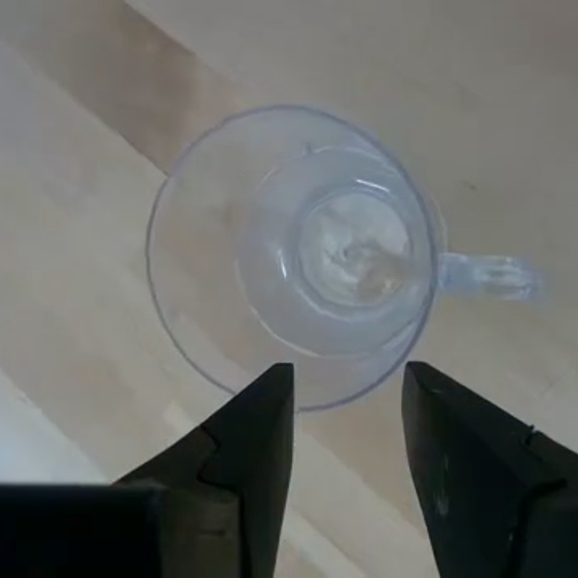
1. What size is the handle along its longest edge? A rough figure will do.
About 3 cm
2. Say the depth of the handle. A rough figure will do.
About 18 cm
